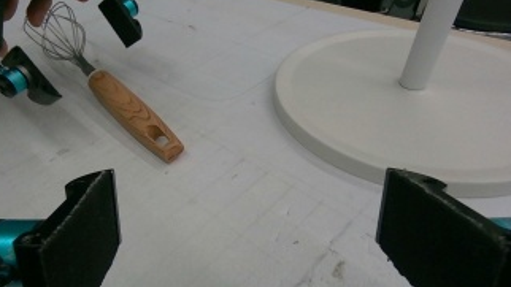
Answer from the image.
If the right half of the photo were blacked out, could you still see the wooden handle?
Yes
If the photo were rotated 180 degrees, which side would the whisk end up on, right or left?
Right
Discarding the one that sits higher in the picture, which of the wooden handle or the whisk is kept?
The wooden handle
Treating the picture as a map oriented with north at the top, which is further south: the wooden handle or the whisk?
The wooden handle
